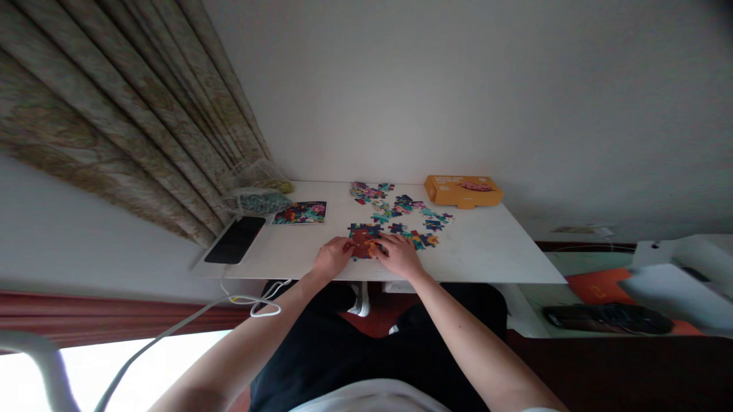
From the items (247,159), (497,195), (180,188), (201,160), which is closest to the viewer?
(180,188)

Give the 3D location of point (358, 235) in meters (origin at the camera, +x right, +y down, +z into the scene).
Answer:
(-0.014, 0.109, 0.514)

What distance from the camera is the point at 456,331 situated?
30.4 centimetres

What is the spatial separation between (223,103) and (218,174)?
21.8cm

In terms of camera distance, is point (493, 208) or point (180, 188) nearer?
point (180, 188)

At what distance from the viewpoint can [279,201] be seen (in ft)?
1.862

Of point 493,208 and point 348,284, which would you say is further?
point 348,284

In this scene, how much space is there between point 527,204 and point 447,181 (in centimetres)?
64.8

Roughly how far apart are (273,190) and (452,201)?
1.878 feet

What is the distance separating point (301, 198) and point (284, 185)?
0.267 feet

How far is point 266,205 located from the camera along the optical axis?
0.540m

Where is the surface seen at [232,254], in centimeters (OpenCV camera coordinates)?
(-37.4, 18.1, 51.1)

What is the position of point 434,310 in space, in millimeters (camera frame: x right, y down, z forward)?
(135, 261, 337)

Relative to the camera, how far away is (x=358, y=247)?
485 millimetres

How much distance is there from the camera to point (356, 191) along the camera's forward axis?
65.1cm

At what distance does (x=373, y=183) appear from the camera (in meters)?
0.701

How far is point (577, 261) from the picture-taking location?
70.7 centimetres

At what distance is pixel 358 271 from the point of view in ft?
1.448

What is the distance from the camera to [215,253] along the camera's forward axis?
1.636 feet

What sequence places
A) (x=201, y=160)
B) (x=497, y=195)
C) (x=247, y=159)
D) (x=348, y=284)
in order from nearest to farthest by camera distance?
(x=201, y=160)
(x=247, y=159)
(x=497, y=195)
(x=348, y=284)

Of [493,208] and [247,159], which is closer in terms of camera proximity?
[247,159]

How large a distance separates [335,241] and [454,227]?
1.231 ft

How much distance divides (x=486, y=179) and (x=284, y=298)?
29.72 inches
